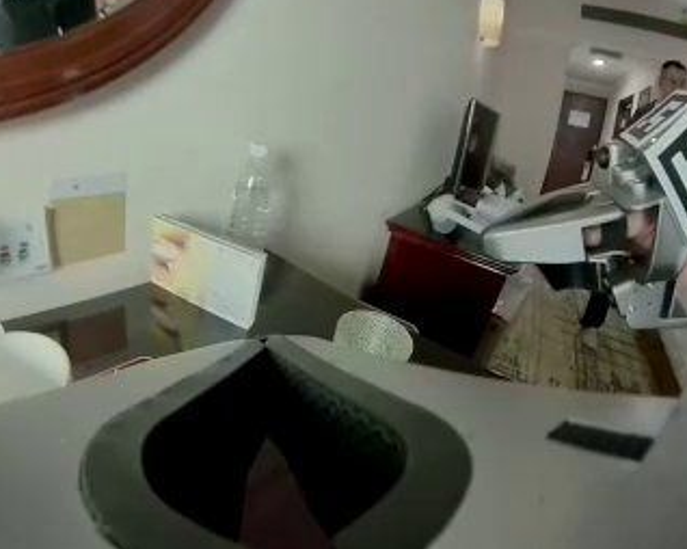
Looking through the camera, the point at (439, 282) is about 1.23 meters away.
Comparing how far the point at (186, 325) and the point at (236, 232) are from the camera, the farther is the point at (236, 232).
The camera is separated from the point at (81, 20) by 0.19 meters.
